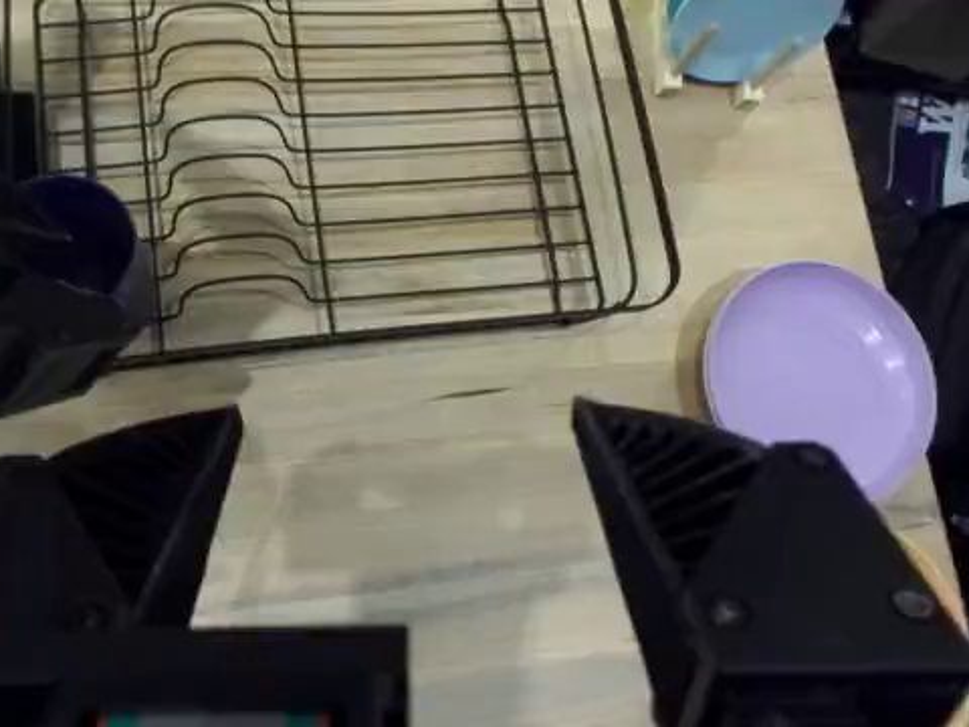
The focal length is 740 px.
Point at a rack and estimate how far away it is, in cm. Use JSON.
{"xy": [346, 164], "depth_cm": 53.2}
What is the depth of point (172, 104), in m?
0.52
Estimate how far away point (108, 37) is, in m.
0.53
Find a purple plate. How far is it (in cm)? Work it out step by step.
Location: (810, 374)
Edge pixels: (716, 315), (934, 422)
Apparent size = √((934 - 716)² + (422 - 315)²) = 243 px
Real size ≈ 17.6 cm
Depth = focal length · real size / apparent size = 740 · 17.6 / 243 = 53.6 cm
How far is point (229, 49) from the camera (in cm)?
53.8
